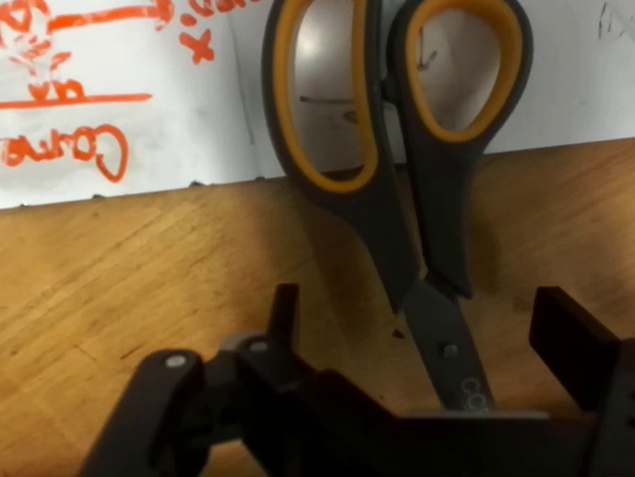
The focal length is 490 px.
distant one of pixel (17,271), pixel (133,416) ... pixel (17,271)
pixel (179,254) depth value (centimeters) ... 18
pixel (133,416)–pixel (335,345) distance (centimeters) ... 10
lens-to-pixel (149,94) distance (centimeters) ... 15
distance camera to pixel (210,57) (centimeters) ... 15
